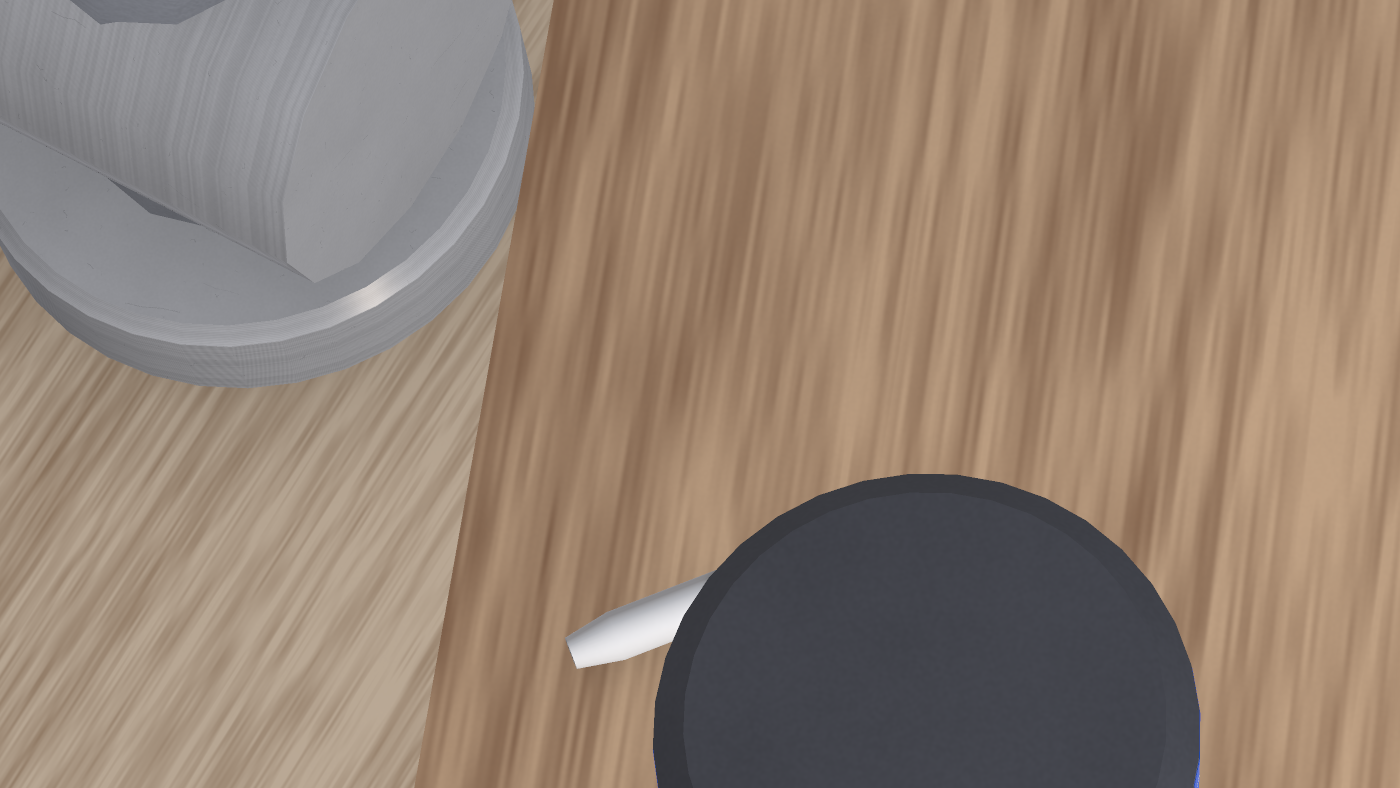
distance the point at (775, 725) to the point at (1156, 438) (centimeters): 16
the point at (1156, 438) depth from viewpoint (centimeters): 76
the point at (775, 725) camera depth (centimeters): 62
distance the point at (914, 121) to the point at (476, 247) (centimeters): 51
